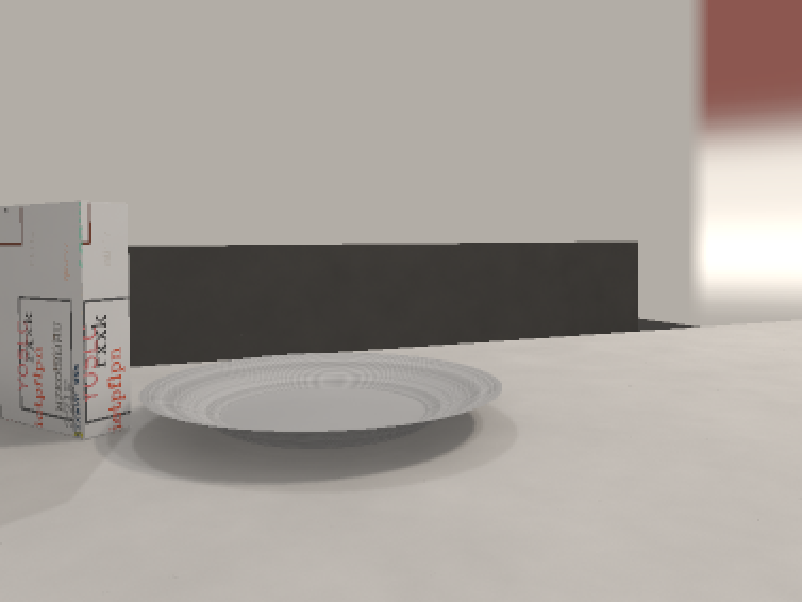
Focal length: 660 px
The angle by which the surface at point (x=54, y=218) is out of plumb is 0 deg.
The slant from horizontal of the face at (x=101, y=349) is 90 deg.
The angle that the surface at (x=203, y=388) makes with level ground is 22 deg.
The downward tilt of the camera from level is 5 deg.
